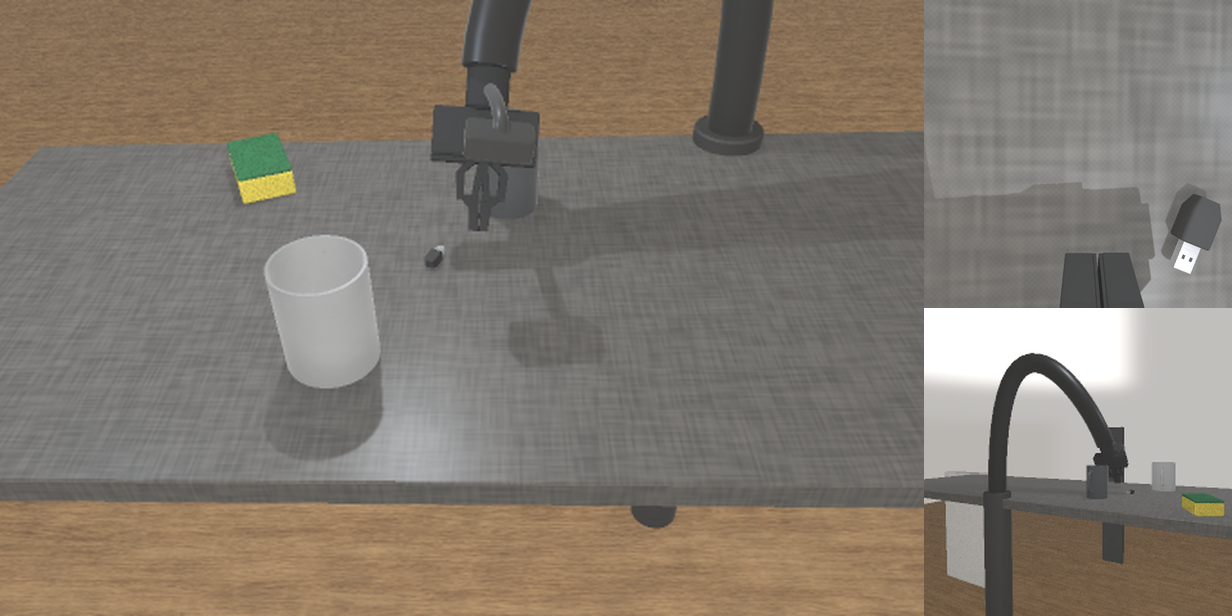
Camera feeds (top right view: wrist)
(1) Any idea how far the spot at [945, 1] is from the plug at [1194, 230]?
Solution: 13.7 cm
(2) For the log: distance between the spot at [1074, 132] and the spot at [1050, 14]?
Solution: 5.0 cm
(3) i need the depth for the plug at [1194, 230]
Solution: 14.5 cm
